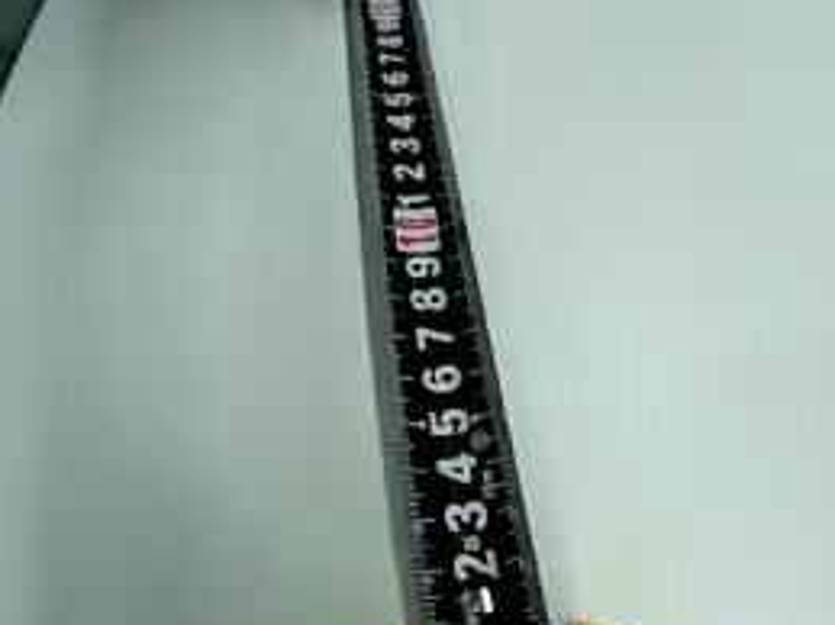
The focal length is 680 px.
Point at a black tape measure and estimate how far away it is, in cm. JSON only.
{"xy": [475, 581], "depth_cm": 12.1}
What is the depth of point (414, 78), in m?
0.196
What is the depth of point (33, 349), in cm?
16.1
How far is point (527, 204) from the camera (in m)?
0.174
